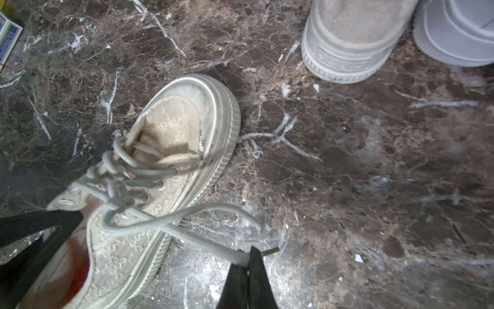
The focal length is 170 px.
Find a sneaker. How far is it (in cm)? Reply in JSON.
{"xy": [163, 164], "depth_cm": 14.9}
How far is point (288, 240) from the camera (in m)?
0.173
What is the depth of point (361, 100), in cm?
16.8
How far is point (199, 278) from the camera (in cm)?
19.1
